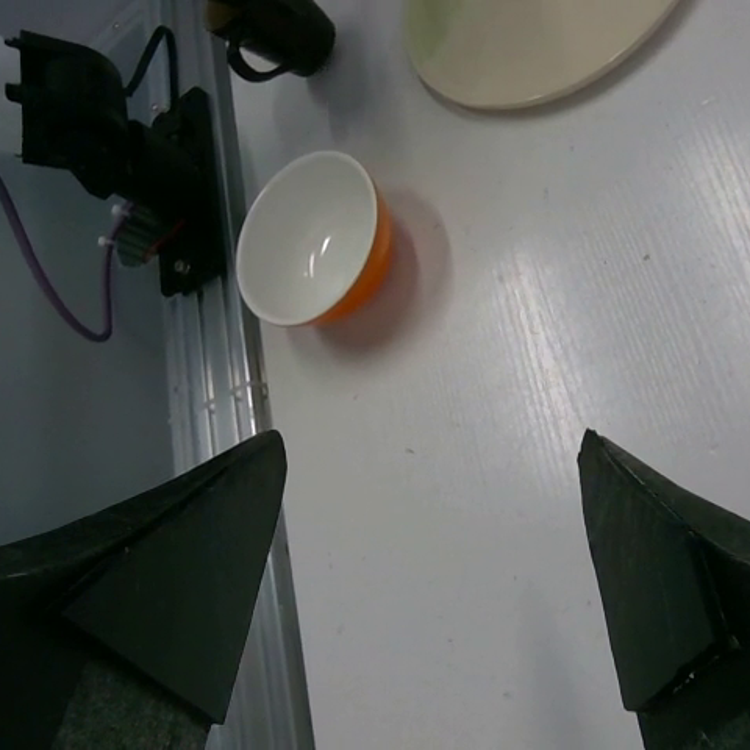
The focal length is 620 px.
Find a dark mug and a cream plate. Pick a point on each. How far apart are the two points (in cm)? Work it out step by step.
Dark mug: at (288, 32), depth ≈ 45.2 cm
Cream plate: at (486, 53), depth ≈ 41.0 cm
Offset in the image plane ≈ 15.0 cm
Depth offset = 45.2 - 41.0 = 4.2 cm
Distance = sqrt(offset in the image plane^2 + depth offset^2) = sqrt(15.0^2 + 4.2^2) = 15.6 cm
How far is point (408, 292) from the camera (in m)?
0.409
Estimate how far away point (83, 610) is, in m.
0.071
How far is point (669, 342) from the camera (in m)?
0.318
